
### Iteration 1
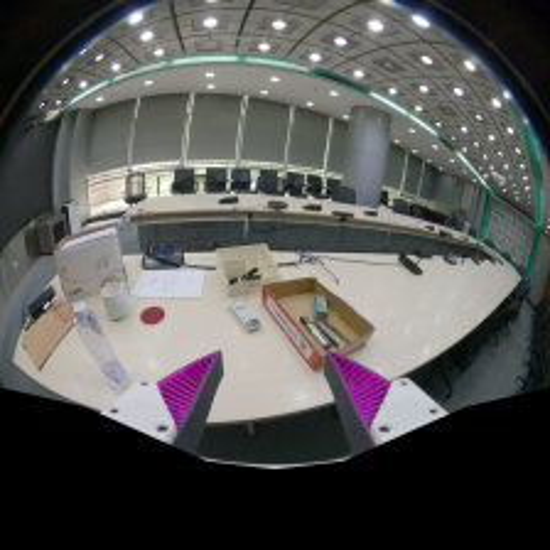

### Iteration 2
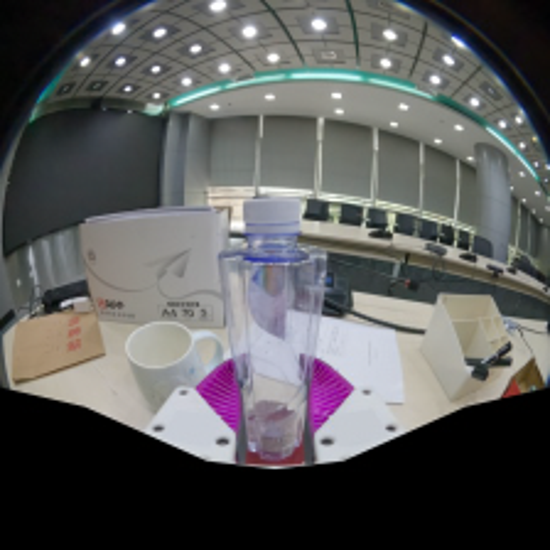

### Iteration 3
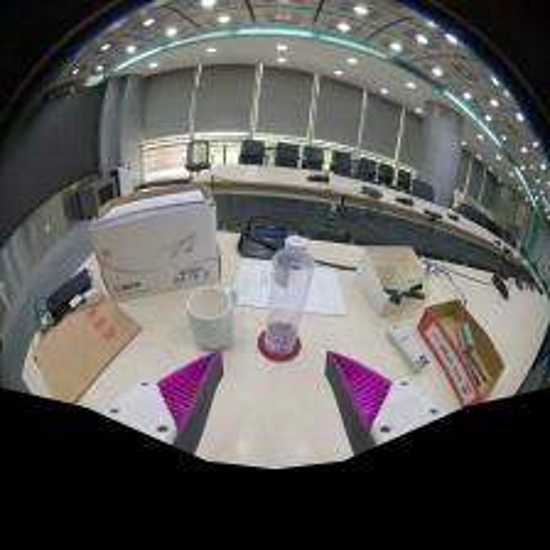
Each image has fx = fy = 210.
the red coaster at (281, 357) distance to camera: 40.6cm
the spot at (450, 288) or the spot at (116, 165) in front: The spot at (450, 288)
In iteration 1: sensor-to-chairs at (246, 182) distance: 488.0cm
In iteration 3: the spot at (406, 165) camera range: 483.5cm
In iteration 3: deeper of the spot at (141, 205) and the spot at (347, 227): The spot at (347, 227)
